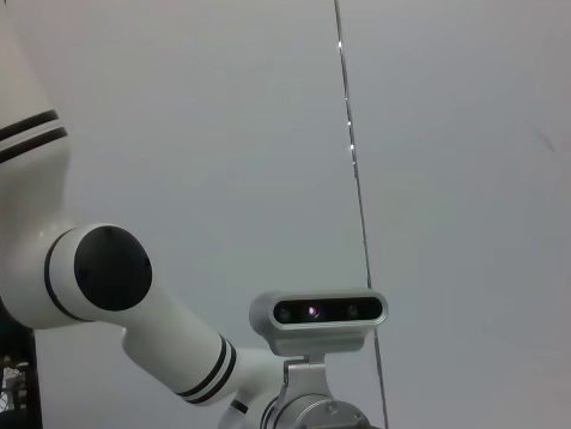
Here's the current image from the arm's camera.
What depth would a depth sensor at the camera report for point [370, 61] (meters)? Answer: 0.919
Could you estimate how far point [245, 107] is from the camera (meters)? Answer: 0.910
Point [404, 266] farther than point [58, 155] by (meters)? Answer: 0.399
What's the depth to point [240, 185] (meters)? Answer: 0.902
